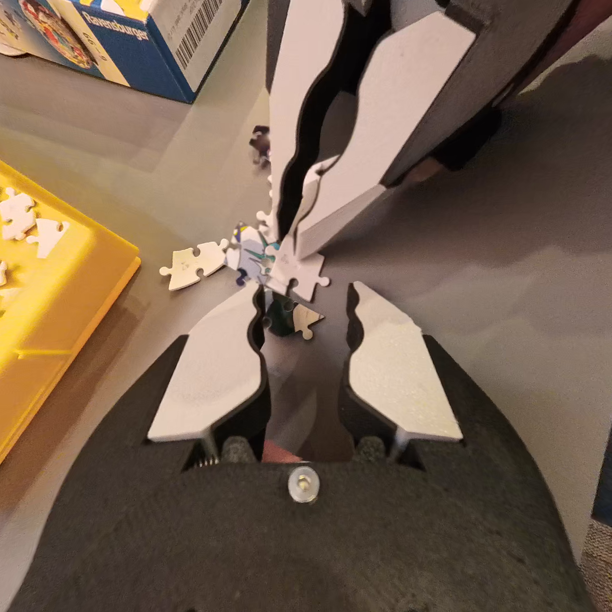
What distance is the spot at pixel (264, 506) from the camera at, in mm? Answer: 46 millimetres
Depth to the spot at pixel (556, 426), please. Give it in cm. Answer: 12.2 centimetres
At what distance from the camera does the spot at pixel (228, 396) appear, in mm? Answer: 70 millimetres
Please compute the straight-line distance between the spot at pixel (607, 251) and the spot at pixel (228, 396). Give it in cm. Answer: 19.4 centimetres
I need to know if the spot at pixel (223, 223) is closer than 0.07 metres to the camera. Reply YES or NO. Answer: NO
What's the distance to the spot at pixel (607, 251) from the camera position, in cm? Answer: 13.2 centimetres
